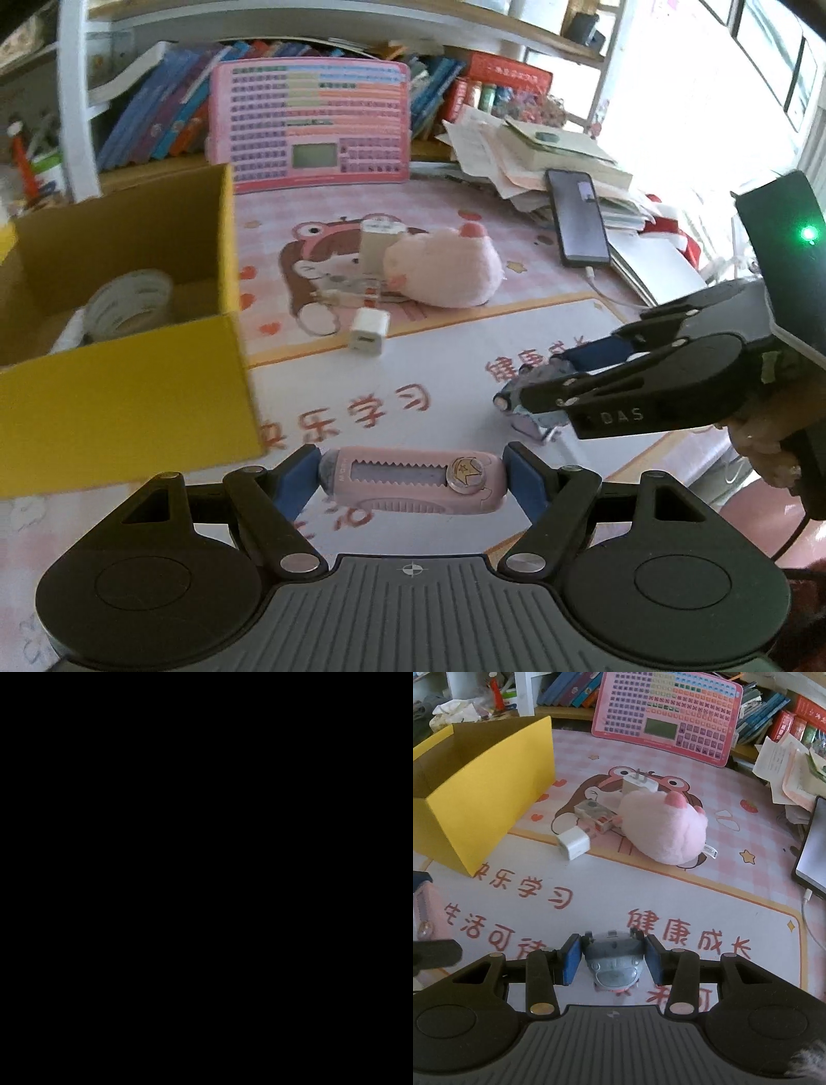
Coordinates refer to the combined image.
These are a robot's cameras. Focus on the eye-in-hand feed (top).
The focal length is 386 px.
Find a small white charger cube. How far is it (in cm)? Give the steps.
Pixel: (368, 332)
Opposite edges: (363, 354), (374, 308)
Apparent size = √((374 - 363)² + (354 - 308)²) = 47 px
Real size ≈ 3.8 cm
Distance = focal length · real size / apparent size = 386 · 3.8 / 47 = 31.2 cm
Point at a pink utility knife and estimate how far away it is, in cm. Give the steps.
Pixel: (411, 479)
Opposite edges: (411, 513), (414, 449)
Apparent size = √((414 - 411)² + (513 - 449)²) = 64 px
Real size ≈ 2.4 cm
Distance = focal length · real size / apparent size = 386 · 2.4 / 64 = 14.5 cm
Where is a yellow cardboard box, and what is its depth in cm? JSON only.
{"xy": [119, 393], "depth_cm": 14.3}
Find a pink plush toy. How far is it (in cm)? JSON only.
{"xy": [439, 274], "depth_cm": 32.6}
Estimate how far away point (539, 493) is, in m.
0.104
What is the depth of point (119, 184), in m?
0.427
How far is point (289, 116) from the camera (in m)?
0.473
